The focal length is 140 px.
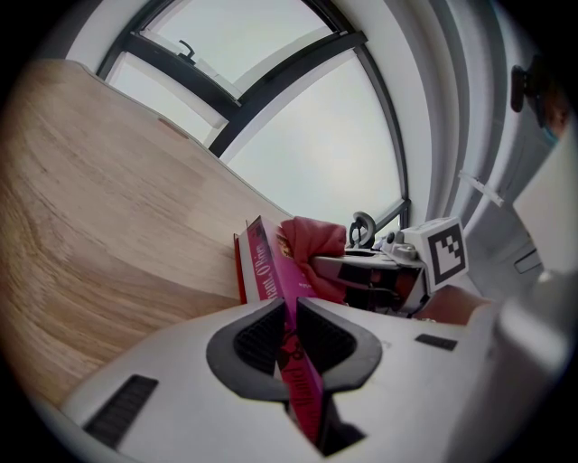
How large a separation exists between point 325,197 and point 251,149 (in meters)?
0.67

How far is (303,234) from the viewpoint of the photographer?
0.17 meters

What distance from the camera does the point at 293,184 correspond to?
95.0 cm

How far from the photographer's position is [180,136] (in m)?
0.28

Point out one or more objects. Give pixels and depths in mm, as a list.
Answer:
- cover (272, 272): 128 mm

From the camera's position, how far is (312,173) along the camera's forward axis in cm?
92.5

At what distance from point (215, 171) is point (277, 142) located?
0.58 metres

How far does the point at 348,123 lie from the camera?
73.8 centimetres

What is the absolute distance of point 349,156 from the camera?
90.2 cm

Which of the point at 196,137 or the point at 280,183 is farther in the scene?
the point at 280,183

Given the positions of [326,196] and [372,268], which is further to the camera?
[326,196]

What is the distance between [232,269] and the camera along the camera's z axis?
0.548ft

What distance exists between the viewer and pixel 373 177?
106.9 cm

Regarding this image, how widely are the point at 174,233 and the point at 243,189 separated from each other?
28.4 cm

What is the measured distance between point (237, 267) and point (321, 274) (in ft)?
0.36

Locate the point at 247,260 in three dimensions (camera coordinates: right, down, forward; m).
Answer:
(-0.050, 0.038, 0.164)

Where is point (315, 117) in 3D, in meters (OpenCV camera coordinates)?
(0.167, -0.695, 0.687)

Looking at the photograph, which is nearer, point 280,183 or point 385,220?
point 280,183
